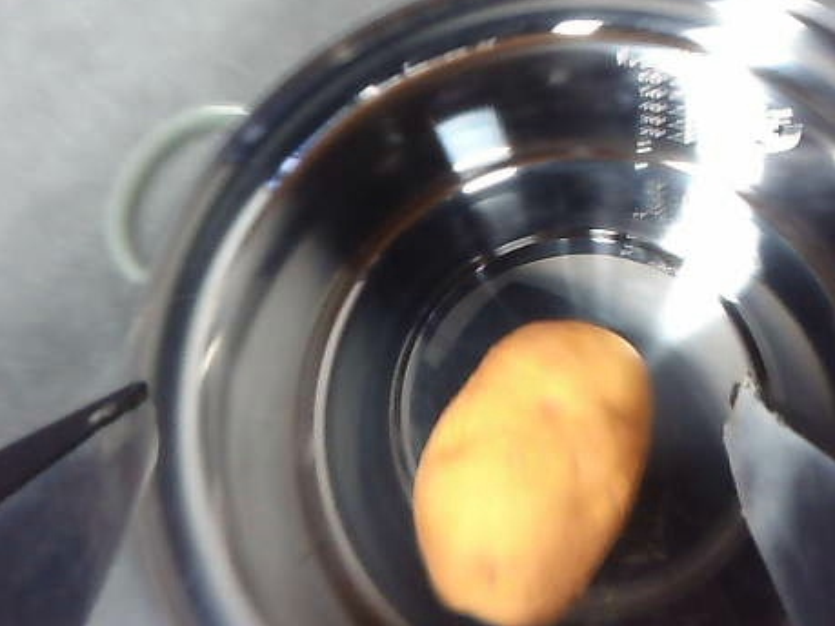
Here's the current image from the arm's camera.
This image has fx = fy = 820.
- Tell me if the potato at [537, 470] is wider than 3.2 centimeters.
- Yes.
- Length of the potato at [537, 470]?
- 9.0 centimeters.
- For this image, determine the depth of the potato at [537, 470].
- 22.2 centimeters.
